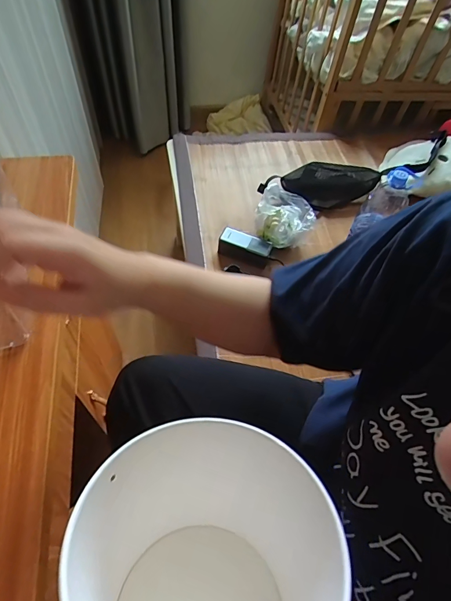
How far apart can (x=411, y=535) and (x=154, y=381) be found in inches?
13.52

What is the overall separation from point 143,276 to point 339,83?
1090mm

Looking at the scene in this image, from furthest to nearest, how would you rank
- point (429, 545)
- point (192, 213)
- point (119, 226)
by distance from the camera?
point (119, 226)
point (192, 213)
point (429, 545)

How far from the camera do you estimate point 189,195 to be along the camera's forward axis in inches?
40.66

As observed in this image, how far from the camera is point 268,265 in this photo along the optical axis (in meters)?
0.900

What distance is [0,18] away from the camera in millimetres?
689

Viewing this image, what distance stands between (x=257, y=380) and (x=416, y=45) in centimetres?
101.9

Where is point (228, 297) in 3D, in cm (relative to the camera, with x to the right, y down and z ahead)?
(0.3, -0.3, 39.8)

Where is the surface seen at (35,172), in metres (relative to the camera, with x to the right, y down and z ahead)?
(-0.294, -0.198, 0.574)

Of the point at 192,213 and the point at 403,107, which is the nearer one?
the point at 192,213

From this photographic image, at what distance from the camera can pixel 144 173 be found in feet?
5.260

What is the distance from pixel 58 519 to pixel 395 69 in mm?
1288

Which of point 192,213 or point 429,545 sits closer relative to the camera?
point 429,545

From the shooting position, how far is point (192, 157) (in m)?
1.157

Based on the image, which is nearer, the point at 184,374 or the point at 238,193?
the point at 184,374

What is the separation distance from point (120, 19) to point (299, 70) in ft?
2.392

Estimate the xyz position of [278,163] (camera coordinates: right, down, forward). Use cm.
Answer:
(16.1, -41.6, 112.4)

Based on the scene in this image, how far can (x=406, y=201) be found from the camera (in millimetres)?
804

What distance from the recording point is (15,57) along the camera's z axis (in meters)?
0.748

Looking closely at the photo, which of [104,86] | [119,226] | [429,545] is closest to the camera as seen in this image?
[429,545]

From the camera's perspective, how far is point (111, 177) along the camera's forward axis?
4.977 feet

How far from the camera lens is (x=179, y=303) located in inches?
14.12

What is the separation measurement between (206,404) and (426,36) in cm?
109.1
